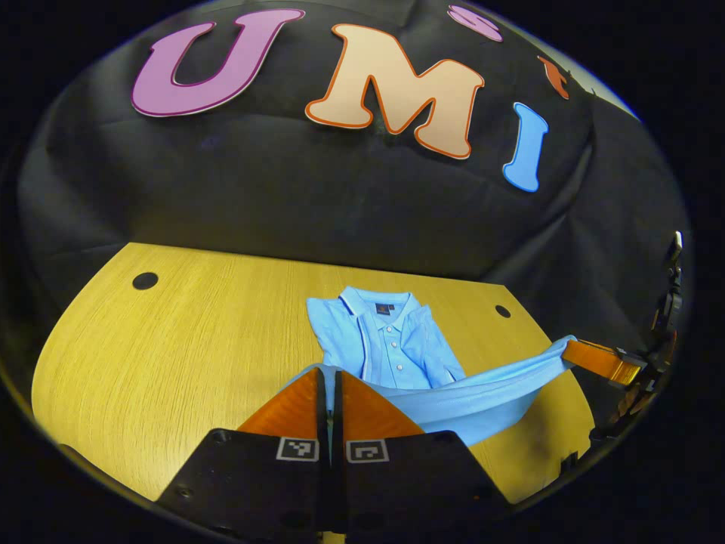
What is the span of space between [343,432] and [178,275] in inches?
16.29

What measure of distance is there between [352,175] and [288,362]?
1.154 feet

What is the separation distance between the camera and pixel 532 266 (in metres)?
0.628

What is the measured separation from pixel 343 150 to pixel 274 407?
405 mm

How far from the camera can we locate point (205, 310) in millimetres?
296

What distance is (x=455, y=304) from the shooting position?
19.59 inches

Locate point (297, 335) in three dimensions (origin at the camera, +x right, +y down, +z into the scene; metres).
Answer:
(-0.089, 0.101, 0.319)

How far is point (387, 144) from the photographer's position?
0.368m

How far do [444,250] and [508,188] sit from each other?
245 millimetres

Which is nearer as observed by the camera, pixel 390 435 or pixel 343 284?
pixel 390 435

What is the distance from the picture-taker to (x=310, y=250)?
18.81 inches

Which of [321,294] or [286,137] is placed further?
[321,294]

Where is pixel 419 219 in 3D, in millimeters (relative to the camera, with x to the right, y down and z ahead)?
(123, -126, 493)

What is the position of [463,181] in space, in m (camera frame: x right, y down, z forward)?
(0.218, -0.214, 0.447)

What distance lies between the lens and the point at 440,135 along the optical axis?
0.372 metres

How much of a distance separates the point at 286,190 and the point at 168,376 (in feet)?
1.214

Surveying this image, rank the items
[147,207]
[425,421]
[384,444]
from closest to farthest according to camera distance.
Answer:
[384,444] < [425,421] < [147,207]

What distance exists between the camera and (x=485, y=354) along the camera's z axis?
380mm

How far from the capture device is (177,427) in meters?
0.142

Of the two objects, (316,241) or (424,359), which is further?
(316,241)

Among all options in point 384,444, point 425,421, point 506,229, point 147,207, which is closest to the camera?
point 384,444

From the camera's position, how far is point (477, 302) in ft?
1.752

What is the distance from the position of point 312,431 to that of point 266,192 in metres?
0.401
